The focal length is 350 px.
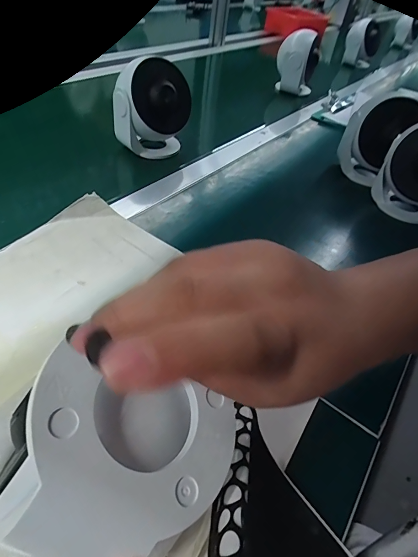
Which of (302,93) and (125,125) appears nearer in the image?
(125,125)

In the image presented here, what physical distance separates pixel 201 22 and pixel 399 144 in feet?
5.071

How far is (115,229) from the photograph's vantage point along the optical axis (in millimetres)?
415

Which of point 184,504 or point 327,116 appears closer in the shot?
point 184,504

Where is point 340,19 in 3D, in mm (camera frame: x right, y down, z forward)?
(686, -1357, 1828)

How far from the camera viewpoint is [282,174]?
58.5 cm

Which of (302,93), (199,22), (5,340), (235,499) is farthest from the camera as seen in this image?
(199,22)

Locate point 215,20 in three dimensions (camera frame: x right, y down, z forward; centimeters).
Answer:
(2.0, -83.7, 113.1)

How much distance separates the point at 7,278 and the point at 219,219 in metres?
0.269

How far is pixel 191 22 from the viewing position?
1.610m

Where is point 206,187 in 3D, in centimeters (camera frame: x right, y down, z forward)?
(-0.4, -13.5, 52.0)

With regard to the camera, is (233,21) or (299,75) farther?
(233,21)

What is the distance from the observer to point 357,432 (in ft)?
0.953

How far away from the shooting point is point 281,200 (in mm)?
539

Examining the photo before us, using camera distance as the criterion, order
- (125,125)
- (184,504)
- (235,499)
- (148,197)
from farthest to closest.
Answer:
(148,197)
(125,125)
(235,499)
(184,504)

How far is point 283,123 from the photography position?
985mm

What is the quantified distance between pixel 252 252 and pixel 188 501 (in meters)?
0.105

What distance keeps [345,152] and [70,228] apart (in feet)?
1.547

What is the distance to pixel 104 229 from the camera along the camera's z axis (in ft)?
1.354

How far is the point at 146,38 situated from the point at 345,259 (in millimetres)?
1784

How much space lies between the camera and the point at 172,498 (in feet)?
0.457

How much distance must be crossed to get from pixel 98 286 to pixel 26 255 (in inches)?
3.45

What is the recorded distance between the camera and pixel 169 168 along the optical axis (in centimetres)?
61.5
